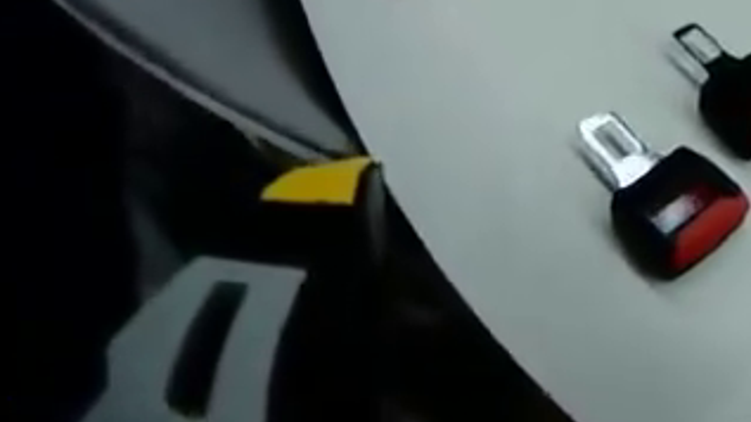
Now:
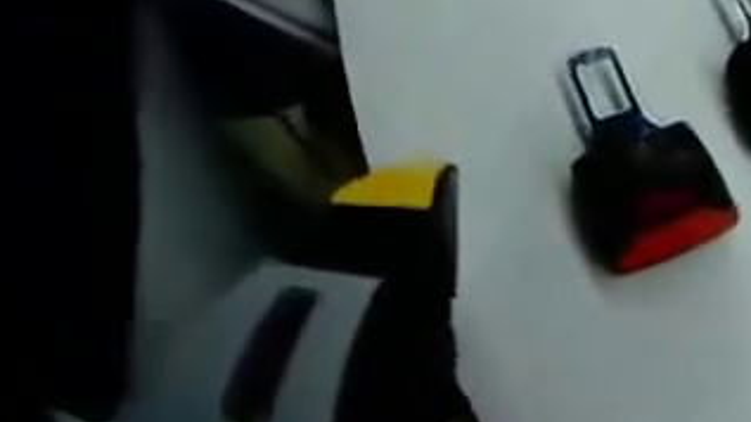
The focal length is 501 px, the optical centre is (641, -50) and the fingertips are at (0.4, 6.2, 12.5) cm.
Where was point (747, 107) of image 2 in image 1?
[724, 128]
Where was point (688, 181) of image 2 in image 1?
[701, 191]
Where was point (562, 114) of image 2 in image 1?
[582, 168]
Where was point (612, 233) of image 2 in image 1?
[655, 249]
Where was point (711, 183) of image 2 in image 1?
[722, 188]
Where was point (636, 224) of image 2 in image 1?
[671, 237]
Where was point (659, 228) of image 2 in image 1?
[690, 235]
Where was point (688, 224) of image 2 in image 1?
[711, 224]
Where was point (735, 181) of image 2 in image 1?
[738, 181]
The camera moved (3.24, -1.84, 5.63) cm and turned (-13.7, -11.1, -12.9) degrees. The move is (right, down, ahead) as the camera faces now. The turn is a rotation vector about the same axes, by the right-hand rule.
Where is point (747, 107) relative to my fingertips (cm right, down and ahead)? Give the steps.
Same point in image 1: (724, 128)
Lens distortion: small
With the camera's turn undone = (724, 128) rotated by (13.7, 11.1, 12.9) degrees = (791, 31)
Shift in y = 31 - 107 = -76 px
Pixels from centre = 31 - (-50) = 81 px
Depth = (focal length · move down - pixels from centre · move ahead) / shift = (501 · (-1.84) - 81 · 5.63) / (-76) = (-921.84 - 456.03) / (-76) = -1377.87 / (-76) = 18.1 cm
Right of the camera ≈ 4.1 cm
Down from the camera ≈ 6.0 cm
From the fingertips = (right, down, depth) - fingertips = (4.1, 6.0, 18.1) - (0.4, 6.2, 12.5) = (3.7, -0.2, 5.6) cm
Would closing now pinch that exact spot? no
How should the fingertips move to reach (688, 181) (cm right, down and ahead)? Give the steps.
Same point in image 1: (701, 191)
Lens distortion: large, but it has little effect on this depth
With the camera's turn undone = (701, 191) rotated by (13.7, 11.1, 12.9) degrees = (753, 79)
Shift in y = 79 - 181 = -102 px
Pixels from centre = 79 - (-50) = 129 px
Depth = (focal length · move down - pixels from centre · move ahead) / shift = (501 · (-1.84) - 129 · 5.63) / (-102) = (-921.84 - 726.27) / (-102) = -1648.11 / (-102) = 16.2 cm
Right of the camera ≈ 1.7 cm
Down from the camera ≈ 8.1 cm
From the fingertips = (right, down, depth) - fingertips = (1.7, 8.1, 16.2) - (0.4, 6.2, 12.5) = (1.3, 1.9, 3.7) cm
Would closing now pinch that exact spot? no
